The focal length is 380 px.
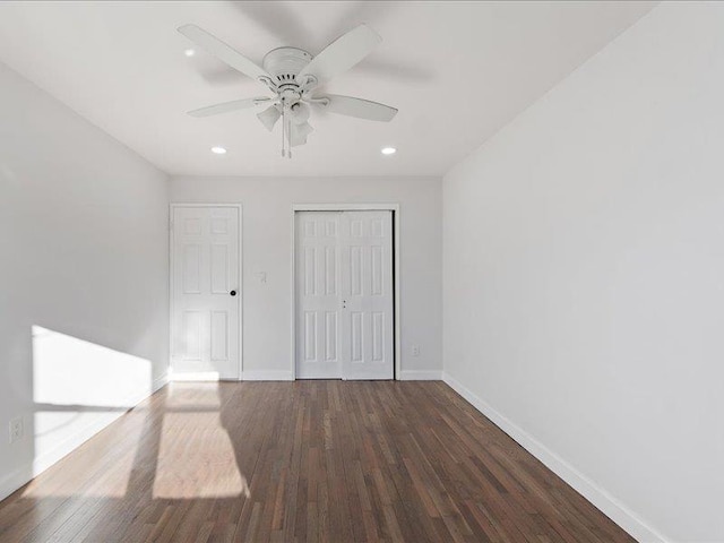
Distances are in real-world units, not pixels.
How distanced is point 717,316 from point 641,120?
0.96 meters

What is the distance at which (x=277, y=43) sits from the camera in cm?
203

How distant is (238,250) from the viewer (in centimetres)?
464

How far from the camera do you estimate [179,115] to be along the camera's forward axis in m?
2.92

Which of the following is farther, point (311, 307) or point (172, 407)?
point (311, 307)

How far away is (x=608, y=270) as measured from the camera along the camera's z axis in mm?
2025

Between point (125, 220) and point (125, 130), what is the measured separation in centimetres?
84

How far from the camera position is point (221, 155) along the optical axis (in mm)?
3861

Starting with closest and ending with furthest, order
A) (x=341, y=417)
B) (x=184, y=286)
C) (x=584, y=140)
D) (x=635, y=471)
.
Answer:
(x=635, y=471) → (x=584, y=140) → (x=341, y=417) → (x=184, y=286)

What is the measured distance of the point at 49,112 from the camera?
103 inches

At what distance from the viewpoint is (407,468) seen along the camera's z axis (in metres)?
2.48

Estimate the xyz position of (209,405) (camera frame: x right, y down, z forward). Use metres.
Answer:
(-1.48, 1.31, 3.74)

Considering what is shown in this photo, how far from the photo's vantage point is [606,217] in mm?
2033

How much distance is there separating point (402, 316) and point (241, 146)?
2.59 m

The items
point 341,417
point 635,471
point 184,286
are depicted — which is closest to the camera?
point 635,471

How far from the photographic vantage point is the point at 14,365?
7.52 ft

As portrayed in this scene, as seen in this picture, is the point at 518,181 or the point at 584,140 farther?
the point at 518,181

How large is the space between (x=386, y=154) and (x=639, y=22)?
2.28 m

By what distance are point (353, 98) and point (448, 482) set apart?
2.34 m

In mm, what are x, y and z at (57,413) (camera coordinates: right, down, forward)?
(-2101, 978, 2643)

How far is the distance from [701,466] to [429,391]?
2.78 meters

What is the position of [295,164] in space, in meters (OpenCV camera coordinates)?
(-0.72, -1.16, 4.17)

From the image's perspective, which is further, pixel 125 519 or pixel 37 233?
pixel 37 233
